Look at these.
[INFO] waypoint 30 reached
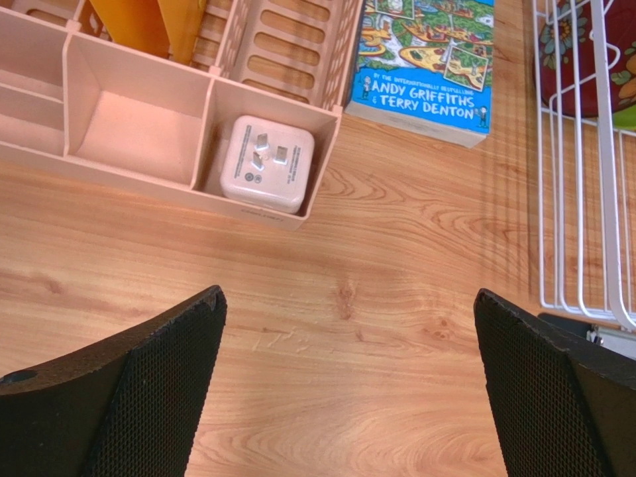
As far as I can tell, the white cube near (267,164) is 29.5 centimeters from the camera.
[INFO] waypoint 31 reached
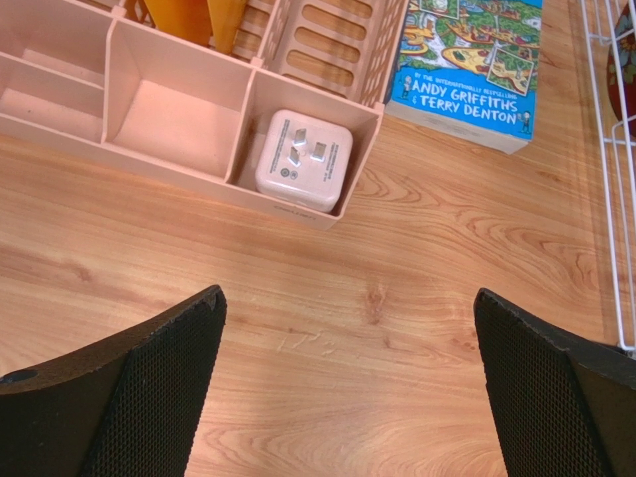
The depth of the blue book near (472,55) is 37.4 centimeters.
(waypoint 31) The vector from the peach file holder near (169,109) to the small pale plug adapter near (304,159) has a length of 10.7 centimeters.
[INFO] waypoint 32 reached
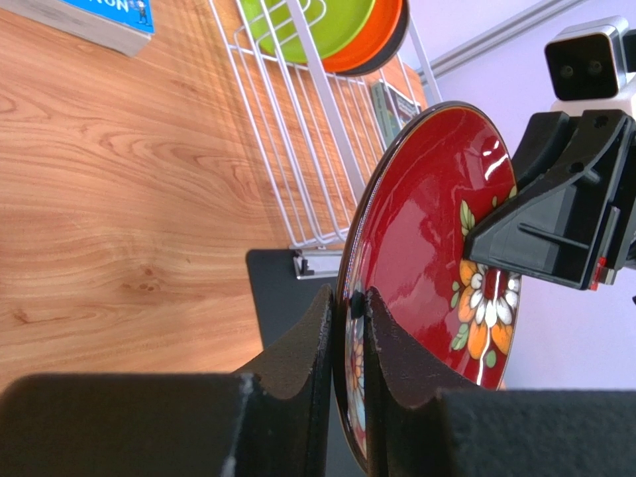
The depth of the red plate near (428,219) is 18.1 centimeters.
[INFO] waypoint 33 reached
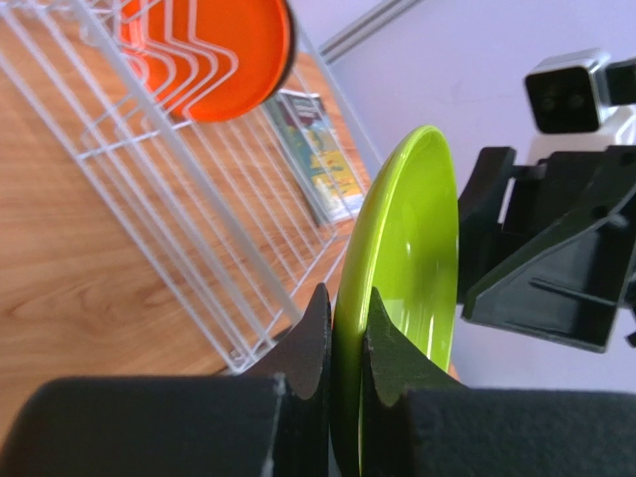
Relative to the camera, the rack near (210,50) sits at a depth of 39.0 centimeters.
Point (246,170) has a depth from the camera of 50.1 centimeters.
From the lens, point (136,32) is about 39.8 centimeters away.
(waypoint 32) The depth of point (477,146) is 19.1 centimeters.
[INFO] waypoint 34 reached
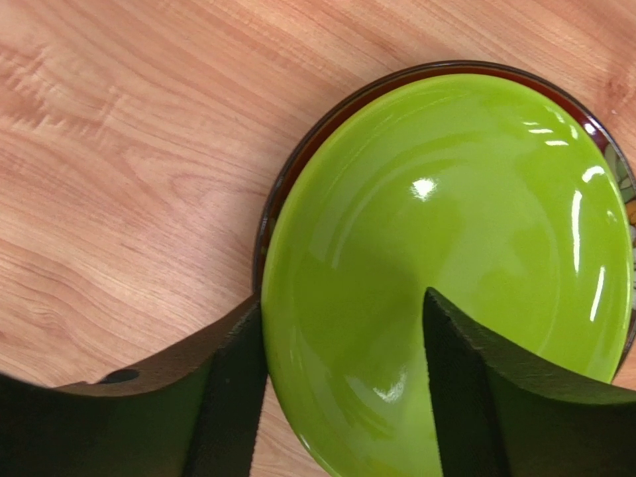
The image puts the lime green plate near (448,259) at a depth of 14.7 centimeters.
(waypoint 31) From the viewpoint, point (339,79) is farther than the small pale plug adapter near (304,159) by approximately 8.2 centimeters.
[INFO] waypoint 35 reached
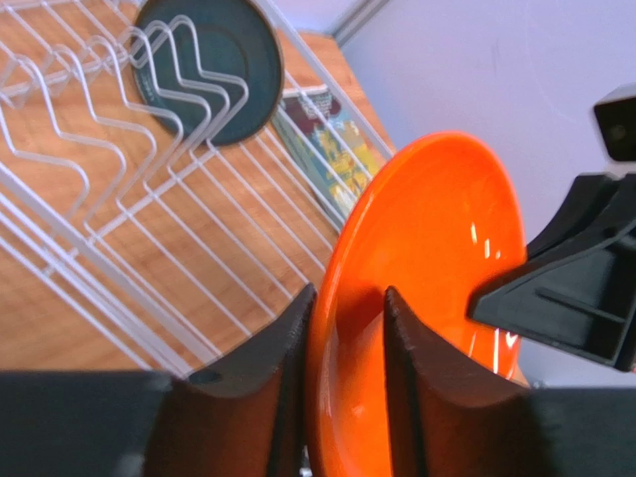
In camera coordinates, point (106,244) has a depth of 33.5 centimeters.
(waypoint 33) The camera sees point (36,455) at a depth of 3.2 centimeters.
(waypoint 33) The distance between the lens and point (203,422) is 3.3 centimeters.
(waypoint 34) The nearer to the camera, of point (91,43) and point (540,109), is point (540,109).
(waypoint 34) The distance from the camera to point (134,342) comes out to 17.2 centimeters.
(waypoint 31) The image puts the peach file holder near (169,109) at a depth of 31.3 centimeters.
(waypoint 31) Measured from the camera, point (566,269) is 38.1 centimeters away.
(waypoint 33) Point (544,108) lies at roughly 25.2 centimeters from the camera.
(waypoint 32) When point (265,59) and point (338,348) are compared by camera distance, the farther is point (265,59).
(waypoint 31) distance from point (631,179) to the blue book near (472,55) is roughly 21.1 centimeters
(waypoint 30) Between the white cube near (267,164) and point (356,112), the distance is 12.7 centimeters.
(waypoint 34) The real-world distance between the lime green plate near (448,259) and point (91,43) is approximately 14.9 centimeters.
